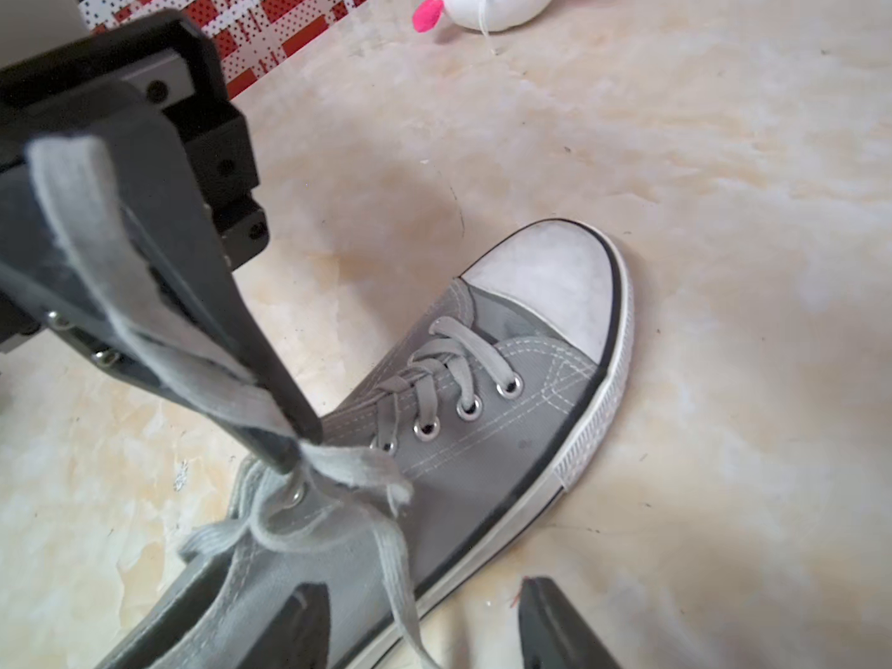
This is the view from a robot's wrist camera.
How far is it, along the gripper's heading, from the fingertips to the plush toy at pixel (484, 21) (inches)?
14.1 inches
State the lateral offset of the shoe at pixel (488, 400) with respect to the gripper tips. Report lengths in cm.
2.4 centimeters right
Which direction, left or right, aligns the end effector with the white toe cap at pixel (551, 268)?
right
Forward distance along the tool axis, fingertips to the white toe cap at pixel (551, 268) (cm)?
11.1 centimeters
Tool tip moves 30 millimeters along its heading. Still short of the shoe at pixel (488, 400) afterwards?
yes
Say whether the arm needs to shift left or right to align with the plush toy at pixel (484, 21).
right
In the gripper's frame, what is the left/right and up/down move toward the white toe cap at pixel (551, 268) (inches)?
2.1 inches right and 1.8 inches up
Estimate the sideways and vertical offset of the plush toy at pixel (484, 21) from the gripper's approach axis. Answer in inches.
2.0 inches right and 6.7 inches up
